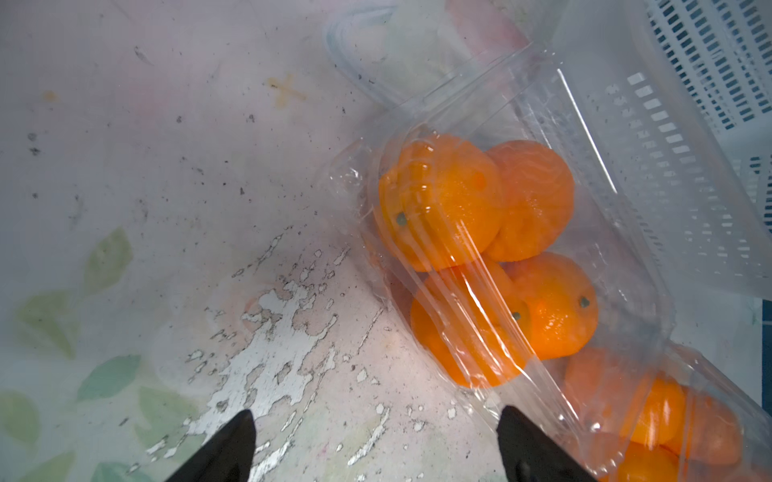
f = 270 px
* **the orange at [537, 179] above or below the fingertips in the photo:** above
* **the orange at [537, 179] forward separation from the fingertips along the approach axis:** 12 cm
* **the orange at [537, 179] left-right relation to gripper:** right
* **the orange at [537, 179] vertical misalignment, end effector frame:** 5 cm up
